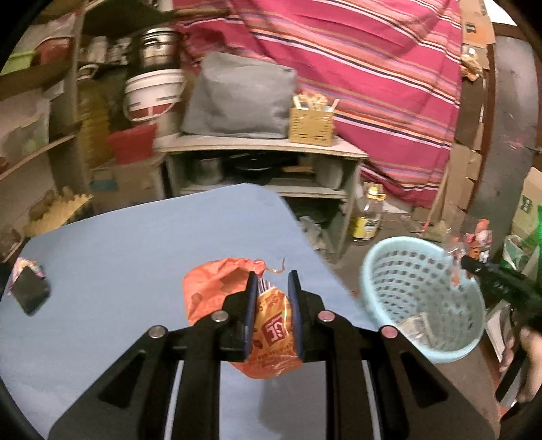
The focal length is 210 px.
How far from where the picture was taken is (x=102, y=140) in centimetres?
65.8

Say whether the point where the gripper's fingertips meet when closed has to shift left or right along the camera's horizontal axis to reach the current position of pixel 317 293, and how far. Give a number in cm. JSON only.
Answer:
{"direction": "right", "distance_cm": 6.0}

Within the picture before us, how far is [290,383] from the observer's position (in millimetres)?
159

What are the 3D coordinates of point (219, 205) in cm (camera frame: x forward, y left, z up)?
(43.6, 11.1, 3.6)

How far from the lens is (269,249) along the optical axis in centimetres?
32.6

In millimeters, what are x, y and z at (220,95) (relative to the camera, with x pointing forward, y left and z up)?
(677, 195, 484)

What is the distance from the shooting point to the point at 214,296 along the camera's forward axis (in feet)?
0.389

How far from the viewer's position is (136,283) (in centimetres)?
24.9

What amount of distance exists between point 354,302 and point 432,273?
0.236m

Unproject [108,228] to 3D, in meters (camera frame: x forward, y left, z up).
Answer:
(0.342, 0.345, -0.013)

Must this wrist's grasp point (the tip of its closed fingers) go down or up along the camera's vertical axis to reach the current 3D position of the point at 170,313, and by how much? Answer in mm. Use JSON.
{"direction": "down", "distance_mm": 78}

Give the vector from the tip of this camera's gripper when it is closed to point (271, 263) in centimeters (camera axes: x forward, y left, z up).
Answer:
(17.0, 0.0, -2.6)

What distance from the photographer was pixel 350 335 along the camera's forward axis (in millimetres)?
63

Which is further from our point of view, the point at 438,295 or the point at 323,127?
the point at 323,127

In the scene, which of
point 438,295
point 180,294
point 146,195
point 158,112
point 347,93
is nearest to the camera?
point 180,294

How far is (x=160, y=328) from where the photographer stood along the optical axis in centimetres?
6.3

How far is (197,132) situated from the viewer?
2.739ft

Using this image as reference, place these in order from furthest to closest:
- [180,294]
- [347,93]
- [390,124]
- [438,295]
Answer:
1. [390,124]
2. [347,93]
3. [438,295]
4. [180,294]

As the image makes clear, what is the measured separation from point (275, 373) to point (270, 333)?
0.99 inches

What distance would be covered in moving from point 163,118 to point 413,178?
4.955 ft

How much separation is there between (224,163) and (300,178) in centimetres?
33.8

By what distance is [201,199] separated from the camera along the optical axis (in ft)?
1.487

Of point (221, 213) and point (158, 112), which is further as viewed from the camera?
point (158, 112)

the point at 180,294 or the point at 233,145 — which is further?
the point at 233,145

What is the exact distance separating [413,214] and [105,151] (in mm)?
2036

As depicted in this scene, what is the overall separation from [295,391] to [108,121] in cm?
114.9

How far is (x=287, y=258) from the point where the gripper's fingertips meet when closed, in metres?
0.183
